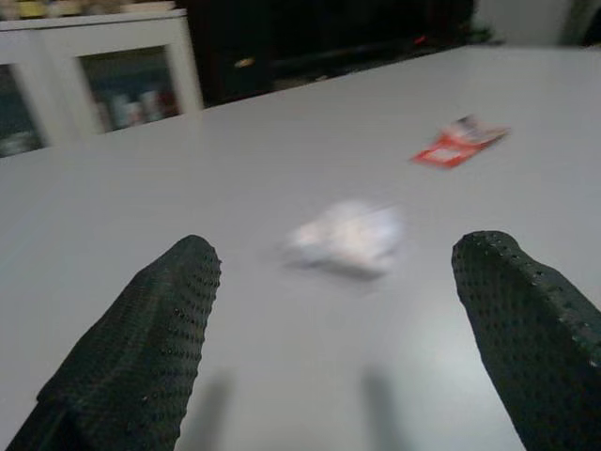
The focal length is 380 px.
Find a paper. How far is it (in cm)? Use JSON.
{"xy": [347, 236], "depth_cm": 24.3}
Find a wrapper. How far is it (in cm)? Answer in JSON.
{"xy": [460, 143], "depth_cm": 44.0}
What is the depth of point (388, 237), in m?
0.25
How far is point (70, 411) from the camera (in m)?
0.05
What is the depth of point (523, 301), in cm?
7.2
